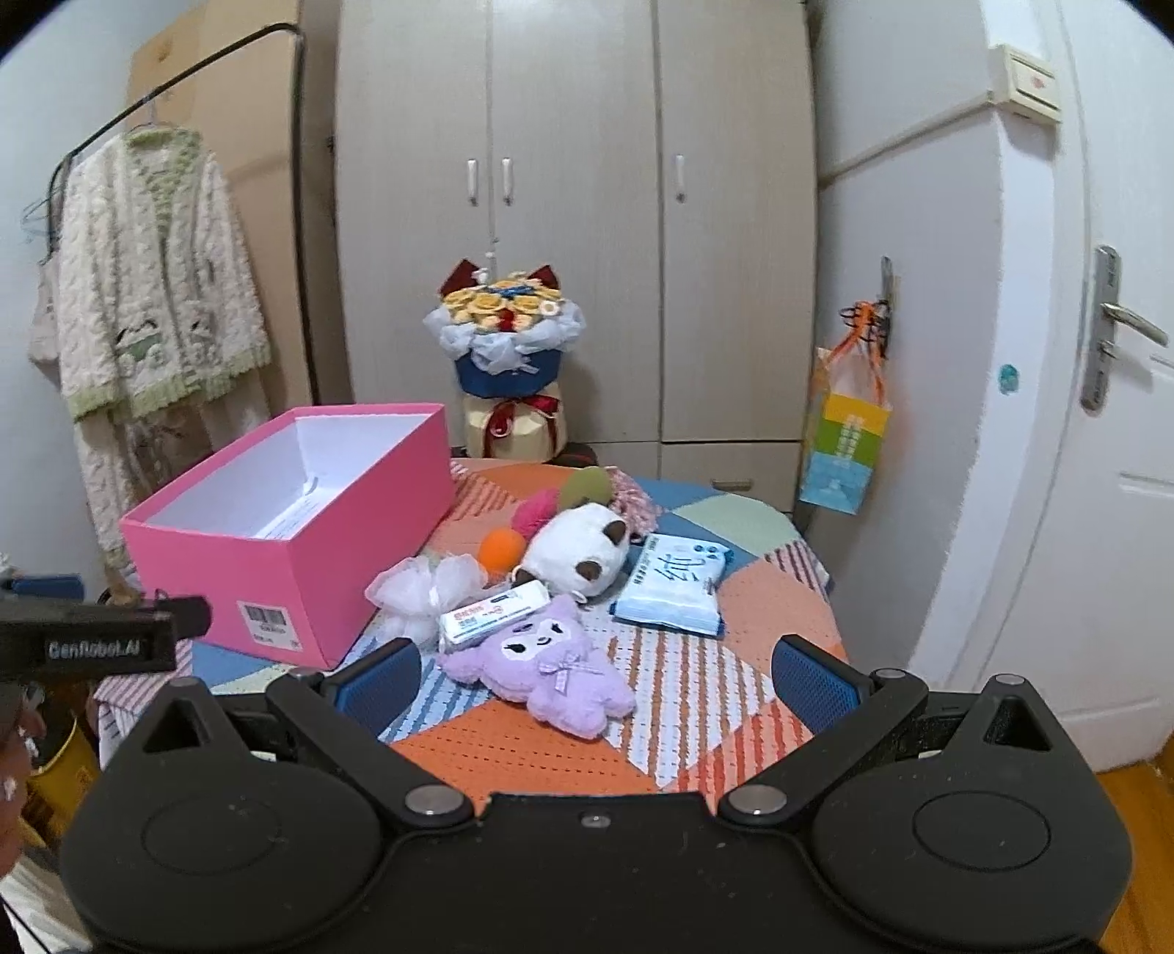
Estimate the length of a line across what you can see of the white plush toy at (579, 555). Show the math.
True span ≈ 7.0 cm
Opposite edges: (537, 532), (616, 576)
Span in pixels = √((616 − 537)² + (576 − 532)²) = 90 px
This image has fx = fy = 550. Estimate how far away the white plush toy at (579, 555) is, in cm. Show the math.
Distance from the camera = focal length × true span ÷ span in pixels = 550 × 7.0 ÷ 90 = 42.8 cm
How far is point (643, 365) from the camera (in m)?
1.149
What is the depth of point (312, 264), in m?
1.143
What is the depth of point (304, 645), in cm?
33.5
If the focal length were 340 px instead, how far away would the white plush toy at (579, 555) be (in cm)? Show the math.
Distance from the camera = focal length × true span ÷ span in pixels = 340 × 7.0 ÷ 90 = 26.4 cm
